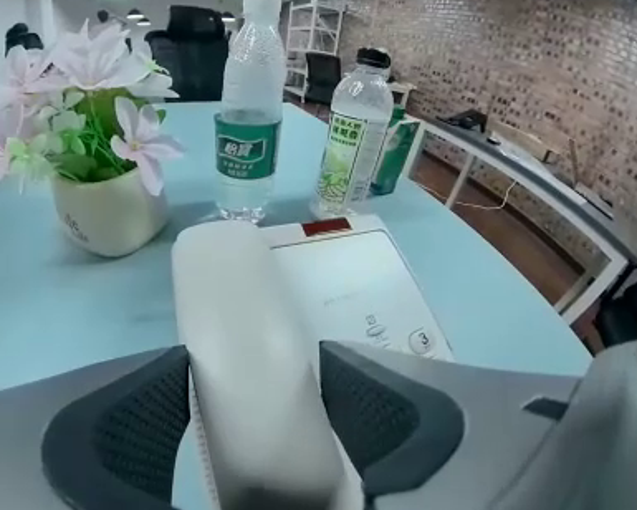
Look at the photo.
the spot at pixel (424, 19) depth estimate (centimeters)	281.4
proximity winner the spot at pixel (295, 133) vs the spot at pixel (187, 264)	spot at pixel (187, 264)
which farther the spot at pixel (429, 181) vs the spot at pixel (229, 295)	spot at pixel (429, 181)
